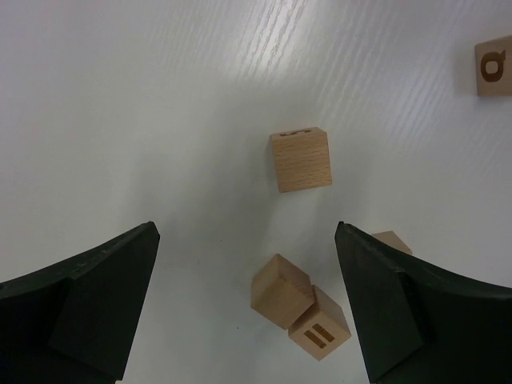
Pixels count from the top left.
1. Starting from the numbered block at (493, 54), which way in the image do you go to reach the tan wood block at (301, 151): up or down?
down
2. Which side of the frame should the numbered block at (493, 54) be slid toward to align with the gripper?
left
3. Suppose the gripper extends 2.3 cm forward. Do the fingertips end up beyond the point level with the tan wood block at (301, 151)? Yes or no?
no
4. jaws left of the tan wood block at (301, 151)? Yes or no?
yes
